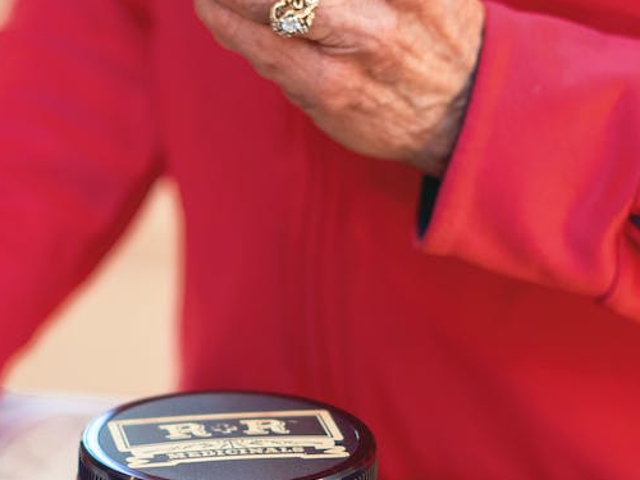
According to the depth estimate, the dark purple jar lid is 0.820 m from the camera.
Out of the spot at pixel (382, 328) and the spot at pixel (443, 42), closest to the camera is the spot at pixel (443, 42).
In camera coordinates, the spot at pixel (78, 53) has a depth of 1.141 m.
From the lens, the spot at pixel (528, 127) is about 0.871 m away.
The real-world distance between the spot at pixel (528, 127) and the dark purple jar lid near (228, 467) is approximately 0.147 m.
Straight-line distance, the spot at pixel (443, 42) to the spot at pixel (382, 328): 0.174 m.
